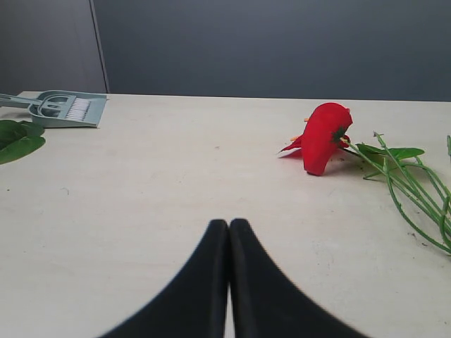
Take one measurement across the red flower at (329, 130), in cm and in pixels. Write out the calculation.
Physical size ≈ 9.0 cm
Edges: (304, 164), (347, 108)
Apparent size = √((347 - 304)² + (164 - 108)²) = 71 px
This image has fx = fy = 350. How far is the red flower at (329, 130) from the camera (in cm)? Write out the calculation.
Depth = focal length × physical size / apparent size = 350 × 9.0 / 71 = 44.4 cm
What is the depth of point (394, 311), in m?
0.298
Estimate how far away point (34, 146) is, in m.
0.520
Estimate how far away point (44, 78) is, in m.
0.970
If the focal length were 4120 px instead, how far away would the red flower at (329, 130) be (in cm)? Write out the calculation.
Depth = focal length × physical size / apparent size = 4120 × 9.0 / 71 = 522.3 cm
